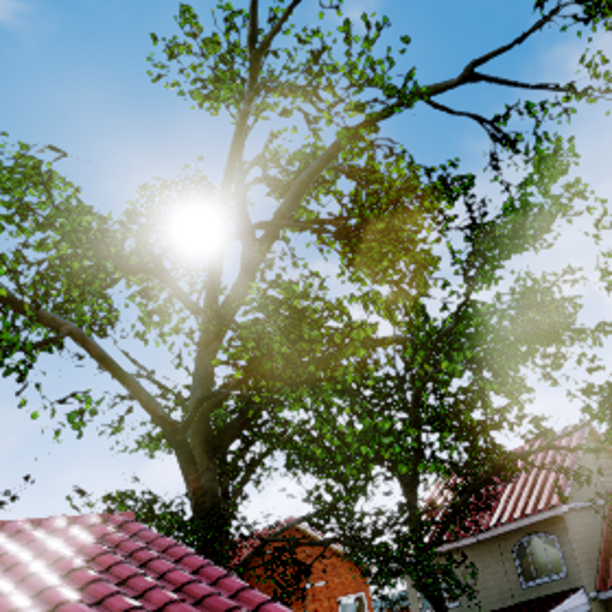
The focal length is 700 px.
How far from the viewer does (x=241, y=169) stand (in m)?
25.1

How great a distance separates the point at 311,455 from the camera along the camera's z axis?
21.3 meters

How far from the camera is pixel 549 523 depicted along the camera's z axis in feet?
81.1

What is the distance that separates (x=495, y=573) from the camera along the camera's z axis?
2619 centimetres

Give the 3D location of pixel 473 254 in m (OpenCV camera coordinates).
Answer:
(3.78, -1.14, 15.08)

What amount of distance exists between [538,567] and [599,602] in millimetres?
4465

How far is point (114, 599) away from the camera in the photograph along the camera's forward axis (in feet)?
31.8

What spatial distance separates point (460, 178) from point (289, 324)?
695cm

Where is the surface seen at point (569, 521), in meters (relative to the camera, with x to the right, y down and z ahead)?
(9.66, 7.85, 24.47)

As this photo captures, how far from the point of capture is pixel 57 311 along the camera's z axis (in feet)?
75.2

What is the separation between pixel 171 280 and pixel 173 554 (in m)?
12.9

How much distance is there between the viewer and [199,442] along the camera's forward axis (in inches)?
811

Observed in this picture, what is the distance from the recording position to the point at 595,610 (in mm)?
23180

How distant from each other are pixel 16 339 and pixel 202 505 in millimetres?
8347

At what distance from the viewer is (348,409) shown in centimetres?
1494

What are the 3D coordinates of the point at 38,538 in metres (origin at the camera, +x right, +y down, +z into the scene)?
(-3.74, 3.39, 11.65)
